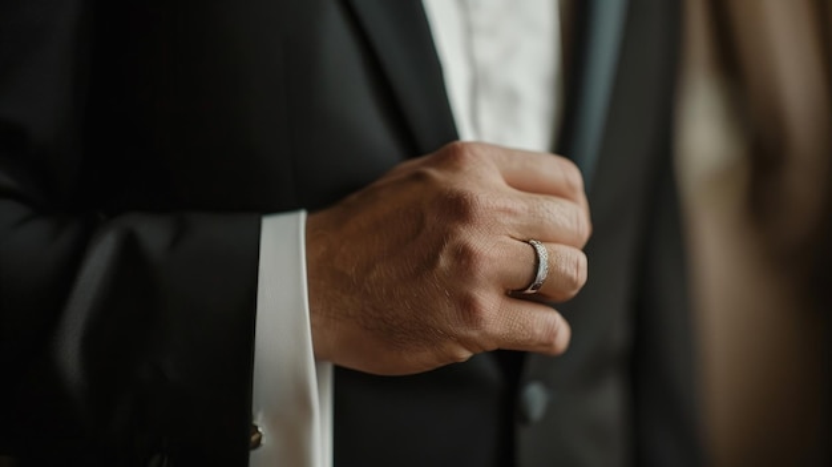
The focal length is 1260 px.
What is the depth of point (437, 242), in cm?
50.3
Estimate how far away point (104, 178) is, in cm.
56.0
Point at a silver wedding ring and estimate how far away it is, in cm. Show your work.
Location: (538, 268)
Edge pixels: (534, 293), (541, 244)
Span in pixels = √((541 − 534)² + (293 − 244)²) = 49 px
Physical span ≈ 2.0 cm
Distance = focal length × physical span ÷ span in pixels = 1260 × 2.0 ÷ 49 = 51.4 cm
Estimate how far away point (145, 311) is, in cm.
49.7
